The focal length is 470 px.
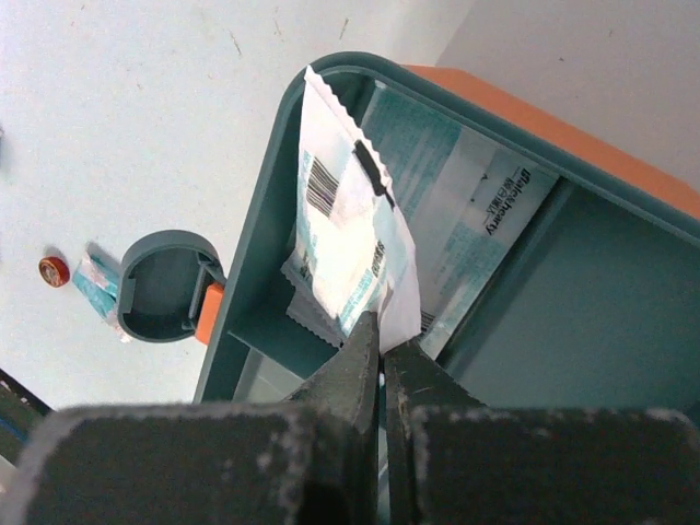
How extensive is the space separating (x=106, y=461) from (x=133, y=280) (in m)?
0.150

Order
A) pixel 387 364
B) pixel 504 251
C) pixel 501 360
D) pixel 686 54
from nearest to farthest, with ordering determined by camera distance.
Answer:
pixel 387 364, pixel 504 251, pixel 501 360, pixel 686 54

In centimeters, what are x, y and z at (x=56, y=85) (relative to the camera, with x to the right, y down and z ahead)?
(-20.0, -12.1, 33.6)

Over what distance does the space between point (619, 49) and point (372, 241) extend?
0.167 metres

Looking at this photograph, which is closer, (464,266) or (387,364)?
(387,364)

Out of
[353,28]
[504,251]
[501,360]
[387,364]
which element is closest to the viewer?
[387,364]

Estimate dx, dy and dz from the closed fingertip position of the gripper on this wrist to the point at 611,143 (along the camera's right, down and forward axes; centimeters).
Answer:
(11.3, -7.4, 6.4)

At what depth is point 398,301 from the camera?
111mm

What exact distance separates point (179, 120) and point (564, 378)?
26.9 cm

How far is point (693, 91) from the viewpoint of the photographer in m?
0.193

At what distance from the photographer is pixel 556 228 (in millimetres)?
132

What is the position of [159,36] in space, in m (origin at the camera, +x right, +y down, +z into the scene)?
(-0.113, -0.135, 0.289)

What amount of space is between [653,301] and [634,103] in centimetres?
11.7

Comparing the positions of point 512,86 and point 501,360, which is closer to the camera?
point 501,360

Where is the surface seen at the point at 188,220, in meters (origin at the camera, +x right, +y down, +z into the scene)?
(-0.110, -0.029, 0.333)

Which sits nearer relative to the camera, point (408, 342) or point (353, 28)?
point (408, 342)

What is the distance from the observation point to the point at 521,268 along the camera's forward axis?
0.459ft

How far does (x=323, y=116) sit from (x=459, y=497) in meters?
0.099

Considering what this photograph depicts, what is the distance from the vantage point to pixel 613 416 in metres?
0.033

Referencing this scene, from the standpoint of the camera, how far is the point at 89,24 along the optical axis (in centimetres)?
30.6

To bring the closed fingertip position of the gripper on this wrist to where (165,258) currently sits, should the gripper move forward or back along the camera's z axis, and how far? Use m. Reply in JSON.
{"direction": "forward", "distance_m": 0.023}

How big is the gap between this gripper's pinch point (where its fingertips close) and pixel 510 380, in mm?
52

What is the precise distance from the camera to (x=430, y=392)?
82 millimetres

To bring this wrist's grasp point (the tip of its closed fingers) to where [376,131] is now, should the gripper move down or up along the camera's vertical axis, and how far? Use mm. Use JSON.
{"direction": "up", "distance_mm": 55}

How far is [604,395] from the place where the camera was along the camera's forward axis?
0.490 feet

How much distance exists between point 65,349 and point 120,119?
0.242 metres

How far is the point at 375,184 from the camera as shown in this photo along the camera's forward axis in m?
0.104
